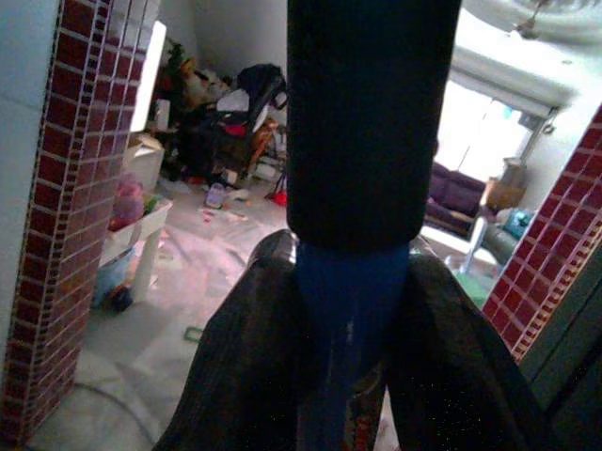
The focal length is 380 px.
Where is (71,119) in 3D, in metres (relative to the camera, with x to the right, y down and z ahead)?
(-0.373, -0.165, 0.623)

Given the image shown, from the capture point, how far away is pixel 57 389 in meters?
0.902

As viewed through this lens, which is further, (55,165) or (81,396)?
(81,396)

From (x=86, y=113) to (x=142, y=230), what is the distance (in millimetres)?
585

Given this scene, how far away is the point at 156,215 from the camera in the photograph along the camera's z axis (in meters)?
1.234

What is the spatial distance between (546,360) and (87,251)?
0.934 metres

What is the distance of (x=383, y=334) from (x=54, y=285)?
31.99 inches

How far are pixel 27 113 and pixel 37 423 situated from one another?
0.687 m

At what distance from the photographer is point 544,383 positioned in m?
0.734

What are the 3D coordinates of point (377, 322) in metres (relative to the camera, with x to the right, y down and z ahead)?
(0.014, 0.018, 0.069)

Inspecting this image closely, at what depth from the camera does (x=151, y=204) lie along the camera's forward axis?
1223mm

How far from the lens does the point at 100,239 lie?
843 millimetres

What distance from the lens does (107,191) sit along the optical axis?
0.798 metres

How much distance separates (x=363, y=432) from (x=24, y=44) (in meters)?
0.750

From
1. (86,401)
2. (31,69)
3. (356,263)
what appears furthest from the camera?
(86,401)

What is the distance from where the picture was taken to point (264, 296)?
0.065 m

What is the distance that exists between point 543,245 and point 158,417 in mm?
1010

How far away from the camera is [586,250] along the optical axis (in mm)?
667

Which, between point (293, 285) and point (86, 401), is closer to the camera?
point (293, 285)

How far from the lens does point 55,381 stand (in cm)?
88.2

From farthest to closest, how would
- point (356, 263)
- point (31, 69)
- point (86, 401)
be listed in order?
point (86, 401) > point (31, 69) > point (356, 263)

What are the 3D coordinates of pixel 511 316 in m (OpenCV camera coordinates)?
(0.425, 0.192, 0.778)
